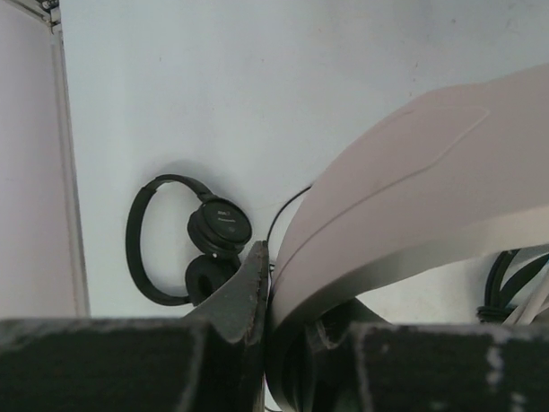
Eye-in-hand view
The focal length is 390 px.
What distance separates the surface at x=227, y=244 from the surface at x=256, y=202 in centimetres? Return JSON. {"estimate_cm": 7.2}
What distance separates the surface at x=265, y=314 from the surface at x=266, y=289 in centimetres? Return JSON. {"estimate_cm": 1.2}
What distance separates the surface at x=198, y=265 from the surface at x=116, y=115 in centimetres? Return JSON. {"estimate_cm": 25.9}
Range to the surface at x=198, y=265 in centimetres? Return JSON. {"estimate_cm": 43.6}
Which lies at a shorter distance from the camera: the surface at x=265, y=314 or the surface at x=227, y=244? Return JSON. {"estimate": "surface at x=265, y=314"}
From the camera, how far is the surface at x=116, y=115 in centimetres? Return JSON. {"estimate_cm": 54.5}
